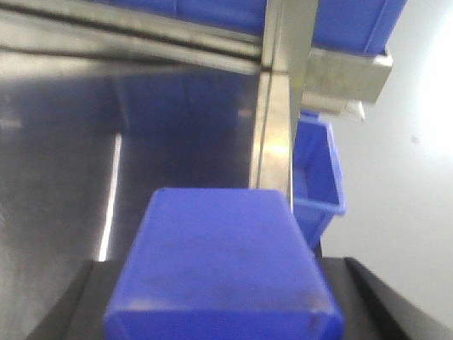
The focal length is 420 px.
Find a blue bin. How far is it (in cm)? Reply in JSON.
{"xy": [222, 305], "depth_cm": 7.1}
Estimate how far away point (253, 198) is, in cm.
11.3
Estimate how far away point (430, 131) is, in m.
1.790
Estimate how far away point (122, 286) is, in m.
0.077
